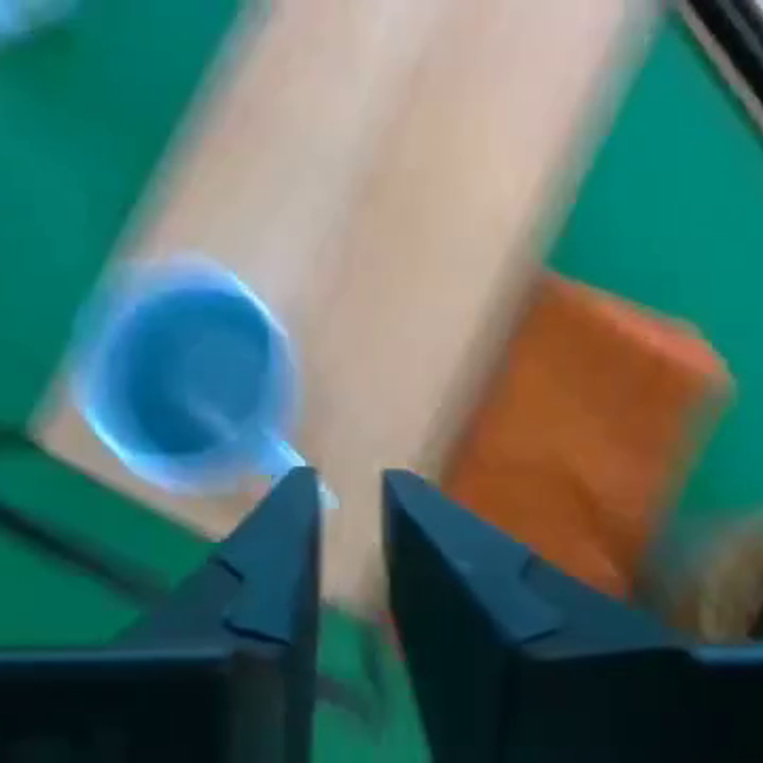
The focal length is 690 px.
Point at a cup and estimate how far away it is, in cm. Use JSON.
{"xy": [185, 388], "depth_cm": 29.4}
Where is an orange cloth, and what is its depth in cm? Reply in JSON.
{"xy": [609, 384], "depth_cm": 39.6}
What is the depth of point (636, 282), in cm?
40.7
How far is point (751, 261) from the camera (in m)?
0.406
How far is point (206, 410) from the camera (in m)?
0.293
